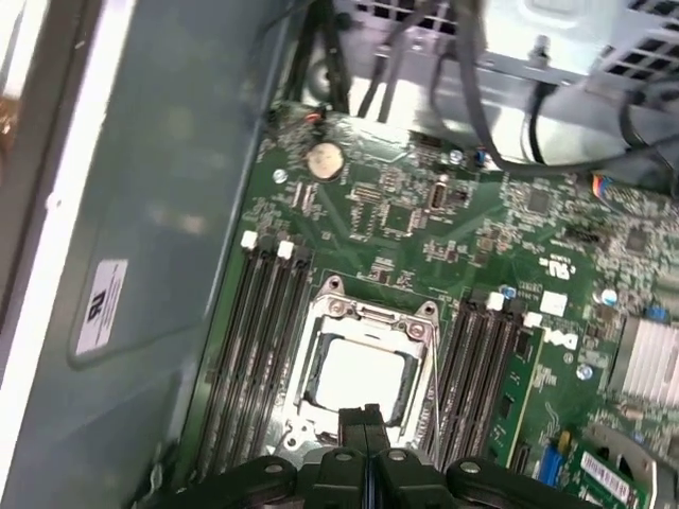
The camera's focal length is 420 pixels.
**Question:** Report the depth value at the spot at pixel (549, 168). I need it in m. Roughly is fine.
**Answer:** The spot at pixel (549, 168) lies at roughly 0.23 metres from the camera.

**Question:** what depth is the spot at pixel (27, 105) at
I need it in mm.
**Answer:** From the viewpoint of this photo, the spot at pixel (27, 105) is 93 millimetres away.

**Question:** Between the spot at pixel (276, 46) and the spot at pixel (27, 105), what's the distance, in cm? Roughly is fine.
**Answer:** Between the spot at pixel (276, 46) and the spot at pixel (27, 105), the distance is 17 centimetres.

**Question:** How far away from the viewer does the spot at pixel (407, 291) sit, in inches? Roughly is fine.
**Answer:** The spot at pixel (407, 291) lies at roughly 9 inches from the camera.

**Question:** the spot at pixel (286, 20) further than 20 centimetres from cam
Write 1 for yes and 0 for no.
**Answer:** 1

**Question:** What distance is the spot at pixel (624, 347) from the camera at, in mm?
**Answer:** The estimated depth of the spot at pixel (624, 347) from the camera is 228 millimetres.

